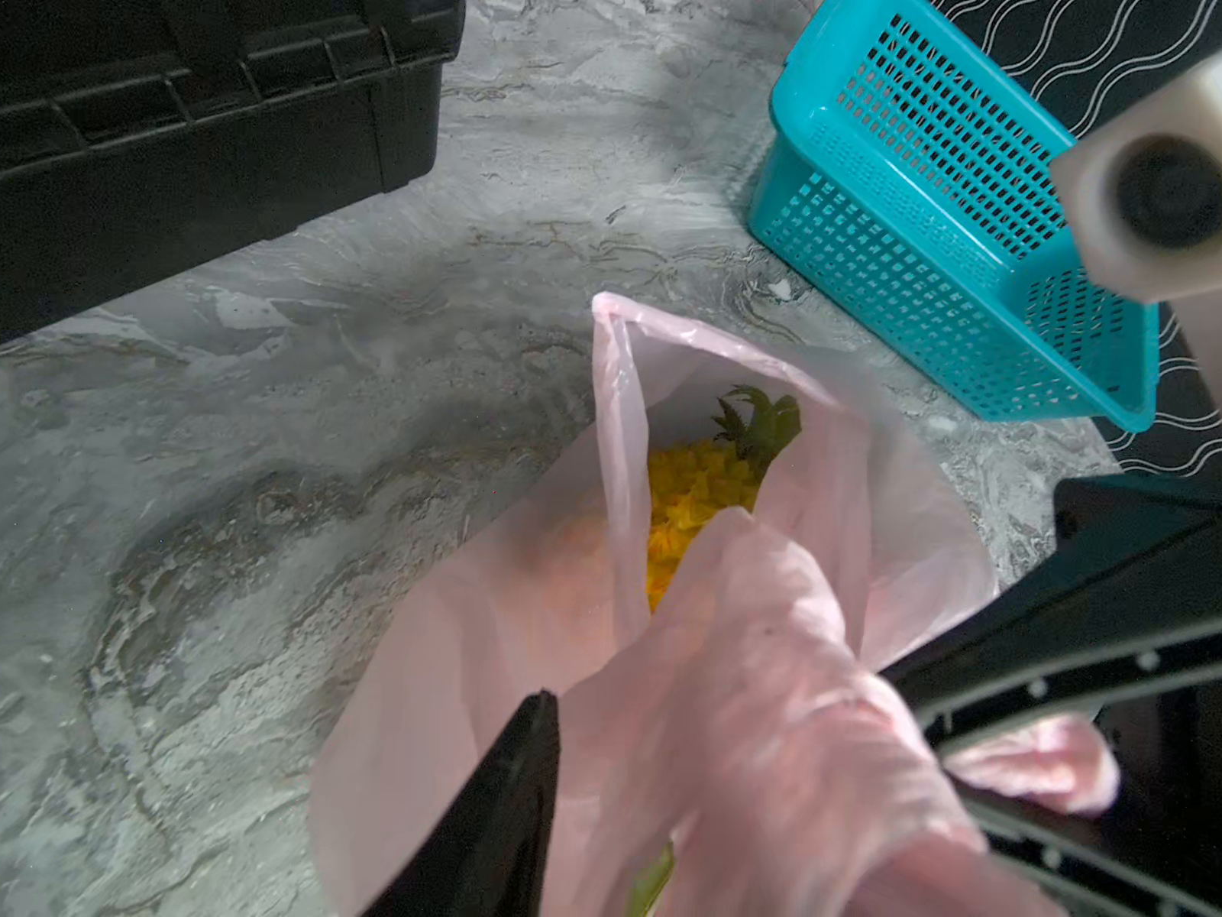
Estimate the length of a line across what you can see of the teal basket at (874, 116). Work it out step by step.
Real size ≈ 35.3 cm
Edges: (783, 73), (1157, 377)
Size in pixels = √((1157 − 783)² + (377 − 73)²) = 482 px
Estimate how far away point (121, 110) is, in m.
0.178
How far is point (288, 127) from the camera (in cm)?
23.1
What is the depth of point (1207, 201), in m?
0.093
